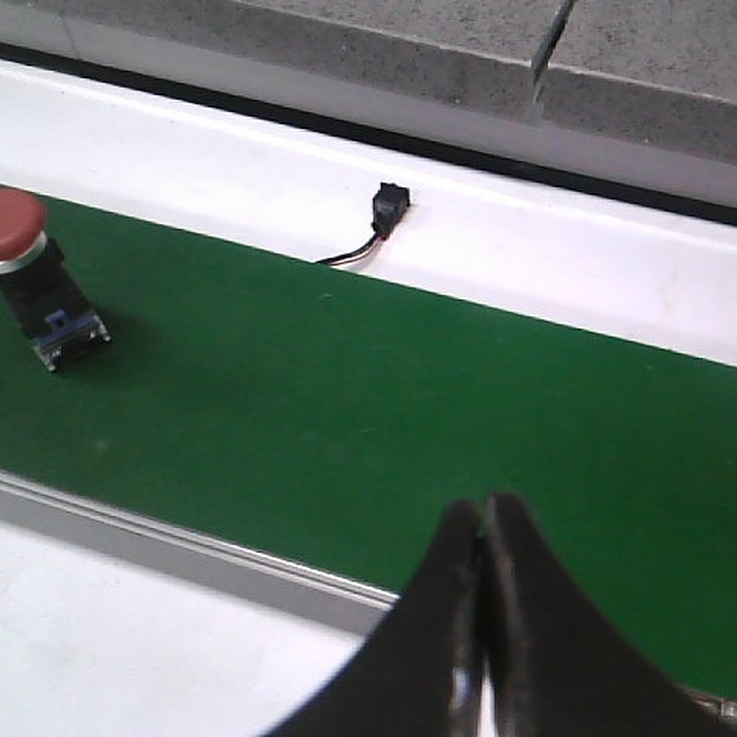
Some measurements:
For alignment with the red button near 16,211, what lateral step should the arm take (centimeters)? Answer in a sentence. Taken left-right from the claw, the red button near 16,211 is located 18.5 cm left.
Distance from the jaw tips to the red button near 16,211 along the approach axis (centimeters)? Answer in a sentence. Along where the gripper points, the separation between its tips and the red button near 16,211 is 20.0 cm.
